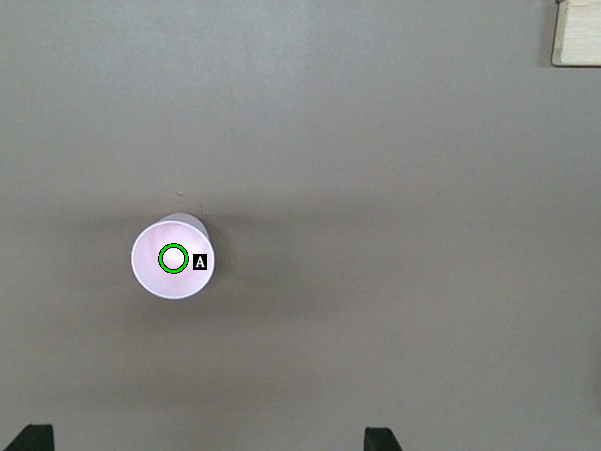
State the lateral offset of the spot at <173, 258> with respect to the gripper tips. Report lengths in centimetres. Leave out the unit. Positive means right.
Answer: -6.6
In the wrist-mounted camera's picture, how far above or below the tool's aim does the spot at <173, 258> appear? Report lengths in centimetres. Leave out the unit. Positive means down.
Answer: -0.9
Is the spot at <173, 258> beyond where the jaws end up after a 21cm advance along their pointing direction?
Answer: yes
